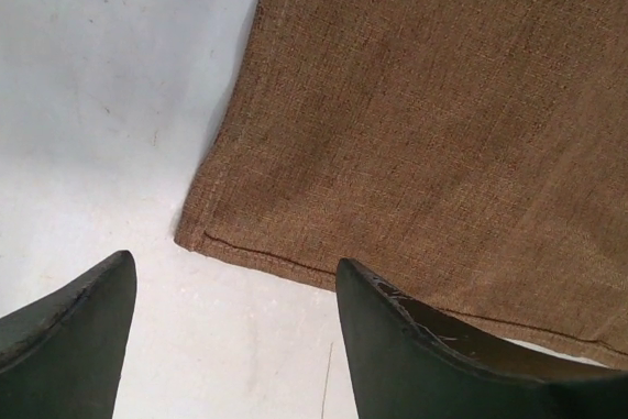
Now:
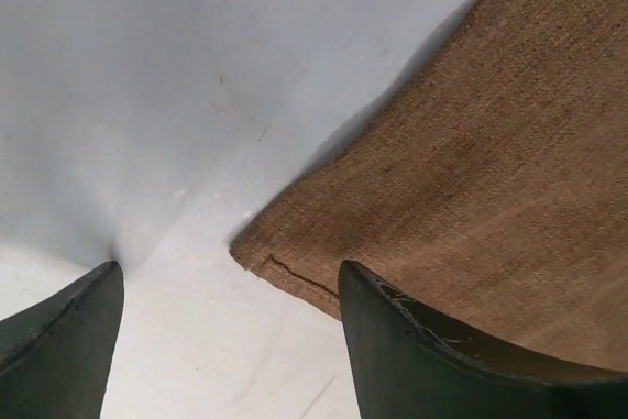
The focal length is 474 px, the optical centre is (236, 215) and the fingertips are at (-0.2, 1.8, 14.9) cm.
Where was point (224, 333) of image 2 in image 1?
[207, 318]
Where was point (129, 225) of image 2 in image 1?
[91, 238]
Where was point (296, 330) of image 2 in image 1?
[268, 302]
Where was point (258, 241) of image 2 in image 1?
[189, 224]
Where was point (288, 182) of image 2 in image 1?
[193, 171]
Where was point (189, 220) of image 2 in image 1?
[132, 222]
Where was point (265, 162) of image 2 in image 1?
[167, 160]
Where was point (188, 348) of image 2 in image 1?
[182, 339]
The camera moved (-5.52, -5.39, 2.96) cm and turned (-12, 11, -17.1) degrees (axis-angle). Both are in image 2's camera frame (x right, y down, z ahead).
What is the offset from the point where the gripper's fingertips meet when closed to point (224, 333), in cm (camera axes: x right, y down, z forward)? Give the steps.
Same point in image 1: (207, 318)
Lens distortion: small
Without the rotation = (207, 318) rotated by (12, -11, 17.1) degrees = (101, 193)
Shift in y = 193 − 333 = -140 px
Pixels from centre = 193 − 215 = -22 px
Depth = (focal length × move down − pixels from centre × move ahead) / shift = (474 × (-5.39) − (-22) × 2.96) / (-140) = (-2554.86 − (-65.12)) / (-140) = -2489.74 / (-140) = 17.8 cm
Right of the camera = (x − centre x) × depth / focal length = (224 − 236) × 17.8 / 474 = -0.5 cm
Down from the camera = (y − centre y) × depth / focal length = (333 − 215) × 17.8 / 474 = 4.4 cm
Offset = (right, down, depth) − fingertips = (-0.5, 4.4, 17.8) − (-0.2, 1.8, 14.9) = (-0.3, 2.6, 2.9) cm
Between the fingers? no
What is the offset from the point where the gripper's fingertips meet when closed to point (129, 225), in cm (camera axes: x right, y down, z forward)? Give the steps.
Same point in image 1: (91, 238)
Lens distortion: small
Without the rotation = (91, 238) rotated by (12, -11, 17.1) degrees = (-4, 74)
Shift in y = 74 − 225 = -151 px
Pixels from centre = 74 − 215 = -141 px
Depth = (focal length × move down − pixels from centre × move ahead) / shift = (474 × (-5.39) − (-141) × 2.96) / (-151) = (-2554.86 − (-417.36)) / (-151) = -2137.5 / (-151) = 14.2 cm
Right of the camera = (x − centre x) × depth / focal length = (129 − 236) × 14.2 / 474 = -3.2 cm
Down from the camera = (y − centre y) × depth / focal length = (225 − 215) × 14.2 / 474 = 0.3 cm
Offset = (right, down, depth) − fingertips = (-3.2, 0.3, 14.2) − (-0.2, 1.8, 14.9) = (-3.0, -1.5, -0.7) cm
Between the fingers? maybe
